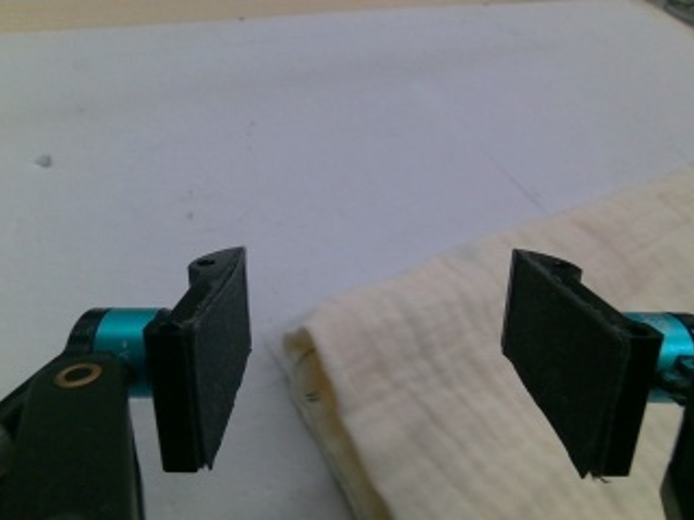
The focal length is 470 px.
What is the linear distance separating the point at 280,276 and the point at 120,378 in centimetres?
10.1

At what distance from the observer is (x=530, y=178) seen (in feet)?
0.768

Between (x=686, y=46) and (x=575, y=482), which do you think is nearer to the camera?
(x=575, y=482)

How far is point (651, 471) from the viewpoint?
150mm

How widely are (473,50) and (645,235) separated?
0.162 m

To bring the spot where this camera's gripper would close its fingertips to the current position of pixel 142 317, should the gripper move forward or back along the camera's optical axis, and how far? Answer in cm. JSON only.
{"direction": "back", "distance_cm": 3.6}

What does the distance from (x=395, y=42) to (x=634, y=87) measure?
0.174 metres

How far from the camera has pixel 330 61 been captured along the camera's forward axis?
26.1 cm

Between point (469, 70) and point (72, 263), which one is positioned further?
point (469, 70)

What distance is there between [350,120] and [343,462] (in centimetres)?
16.0

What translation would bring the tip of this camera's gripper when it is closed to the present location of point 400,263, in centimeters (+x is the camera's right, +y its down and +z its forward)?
(1.4, -0.6, 6.7)

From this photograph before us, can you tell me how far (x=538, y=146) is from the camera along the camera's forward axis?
25.5 centimetres

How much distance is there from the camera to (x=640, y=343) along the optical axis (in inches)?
2.70

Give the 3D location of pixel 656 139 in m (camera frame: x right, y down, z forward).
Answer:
(0.187, -0.073, 0.290)

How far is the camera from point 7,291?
0.137m

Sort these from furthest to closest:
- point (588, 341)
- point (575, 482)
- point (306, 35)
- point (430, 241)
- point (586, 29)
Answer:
point (586, 29) > point (306, 35) > point (430, 241) > point (575, 482) > point (588, 341)

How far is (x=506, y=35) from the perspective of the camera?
1.103 ft

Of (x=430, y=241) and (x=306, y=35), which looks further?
(x=306, y=35)

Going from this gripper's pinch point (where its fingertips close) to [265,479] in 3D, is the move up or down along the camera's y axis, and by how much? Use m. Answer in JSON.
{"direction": "down", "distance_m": 0.050}

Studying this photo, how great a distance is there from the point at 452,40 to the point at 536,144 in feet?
0.349

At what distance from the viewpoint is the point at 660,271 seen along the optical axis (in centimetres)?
21.1

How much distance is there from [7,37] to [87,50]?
3.5 centimetres

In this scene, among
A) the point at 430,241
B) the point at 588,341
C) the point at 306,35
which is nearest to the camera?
the point at 588,341

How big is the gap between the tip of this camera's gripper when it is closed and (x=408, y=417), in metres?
0.047

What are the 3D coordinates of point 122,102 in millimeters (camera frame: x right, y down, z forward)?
(-98, -69, 201)

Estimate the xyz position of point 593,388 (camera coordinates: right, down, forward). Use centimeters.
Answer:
(3.8, 2.0, 7.4)

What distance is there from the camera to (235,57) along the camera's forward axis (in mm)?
243
